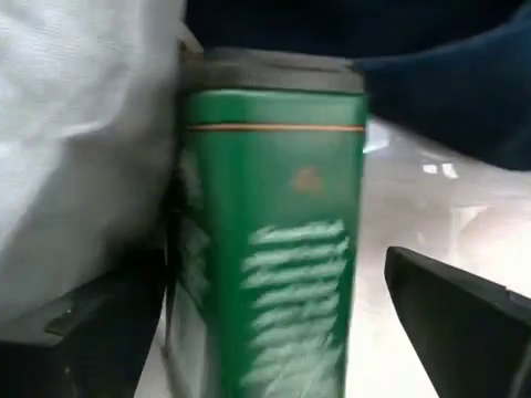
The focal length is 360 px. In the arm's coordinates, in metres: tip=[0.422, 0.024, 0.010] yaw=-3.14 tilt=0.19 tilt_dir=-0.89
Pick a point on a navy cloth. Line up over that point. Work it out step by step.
Navy cloth: pixel (476, 65)
Where the gripper would land: (278, 261)
Gap right in the image ≈ 0.047 m
Gap up in the image ≈ 0.055 m
Image right, in the arm's axes = (cos(yaw), sin(yaw)) = (cos(-3.14), sin(-3.14)) = (-1.000, -0.002)
Image up, in the arm's axes = (-sin(yaw), cos(yaw)) = (0.002, -1.000)
Move = gap right · image right + gap up · image up = 0.047 · (-1.000, -0.002) + 0.055 · (0.002, -1.000) = (-0.047, -0.055) m
Target = tip + move = (0.422, 0.024) + (-0.047, -0.055) = (0.375, -0.031) m
Distance to move = √((-0.047)² + (-0.055)²) = 0.072 m
Lined up already (within 0.02 m)? 0.072 ≥ 0.02, so no
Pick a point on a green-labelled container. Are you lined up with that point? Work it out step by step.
Green-labelled container: pixel (274, 112)
Where the gripper would land: (278, 261)
Gap right in the image ≈ -0.001 m
Gap up in the image ≈ 0.043 m
Image right, in the arm's axes = (cos(yaw), sin(yaw)) = (cos(-3.14), sin(-3.14)) = (-1.000, -0.002)
Image up, in the arm's axes = (-sin(yaw), cos(yaw)) = (0.002, -1.000)
Move = gap right · image right + gap up · image up = -0.001 · (-1.000, -0.002) + 0.043 · (0.002, -1.000) = (0.001, -0.043) m
Target = tip + move = (0.422, 0.024) + (0.001, -0.043) = (0.423, -0.019) m
Distance to move = √(0.001² + (-0.043)²) = 0.043 m
Lined up (within 0.02 m)? 0.043 ≥ 0.02, so no
